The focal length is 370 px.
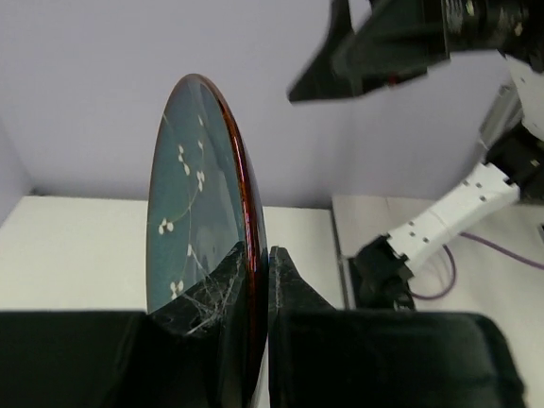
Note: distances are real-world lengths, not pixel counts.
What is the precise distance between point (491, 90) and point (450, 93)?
0.256 ft

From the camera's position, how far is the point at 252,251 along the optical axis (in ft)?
0.39

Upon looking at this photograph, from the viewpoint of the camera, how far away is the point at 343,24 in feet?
1.15

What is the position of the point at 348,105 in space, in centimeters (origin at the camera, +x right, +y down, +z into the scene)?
(15.0, -19.2, 72.7)

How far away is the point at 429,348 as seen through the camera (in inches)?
1.26

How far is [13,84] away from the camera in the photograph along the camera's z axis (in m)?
0.69

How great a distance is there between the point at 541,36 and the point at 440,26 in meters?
0.16

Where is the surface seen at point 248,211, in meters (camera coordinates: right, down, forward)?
(-0.008, 0.002, 0.125)

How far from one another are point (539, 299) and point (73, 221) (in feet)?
3.16

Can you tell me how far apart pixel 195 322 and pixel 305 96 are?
29.9 centimetres

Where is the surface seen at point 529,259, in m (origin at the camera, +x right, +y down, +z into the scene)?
(0.556, 0.119, 0.785)

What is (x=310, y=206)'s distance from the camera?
35.63 inches

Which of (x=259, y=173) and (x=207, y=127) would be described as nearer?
(x=207, y=127)

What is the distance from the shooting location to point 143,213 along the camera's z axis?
823 millimetres

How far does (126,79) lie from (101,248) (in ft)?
1.09

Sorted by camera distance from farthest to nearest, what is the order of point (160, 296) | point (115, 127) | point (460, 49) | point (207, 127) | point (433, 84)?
point (115, 127), point (433, 84), point (460, 49), point (160, 296), point (207, 127)

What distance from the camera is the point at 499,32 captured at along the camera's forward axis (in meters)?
0.32

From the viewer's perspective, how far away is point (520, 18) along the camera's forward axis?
31.8cm

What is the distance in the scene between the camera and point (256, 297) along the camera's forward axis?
0.11 metres

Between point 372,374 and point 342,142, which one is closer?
point 372,374

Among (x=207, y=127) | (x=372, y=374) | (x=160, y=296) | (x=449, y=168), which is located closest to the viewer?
(x=372, y=374)

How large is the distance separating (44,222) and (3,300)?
0.639 feet

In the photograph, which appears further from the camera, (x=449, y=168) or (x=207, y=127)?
(x=449, y=168)
